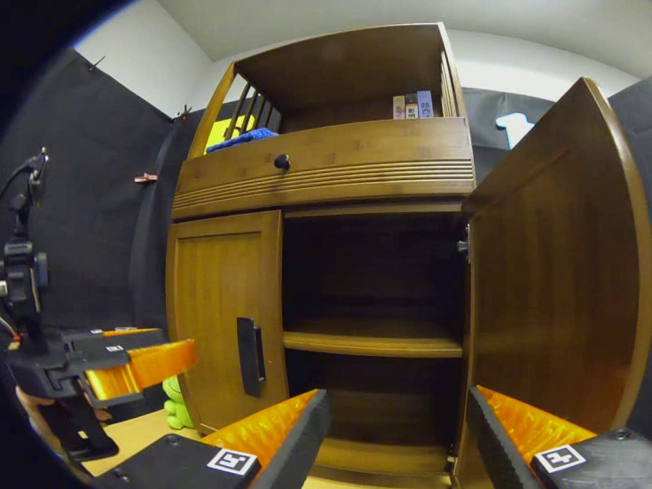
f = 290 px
1. what's the gap in depth from point column 219, row 376 to point column 375, row 376
24 cm.
2. What distance is there between point column 375, row 376 and point column 414, row 305?
~26 cm
3. quick check: point column 370, row 247 or point column 358, row 132 closer to cam?
Point column 358, row 132 is in front.
4. Say which is nearer to the lens: point column 279, row 214 or point column 414, row 305.
Point column 279, row 214.
5. How far away from the viewer does point column 350, row 382 sit?
Somewhere near 70 cm.
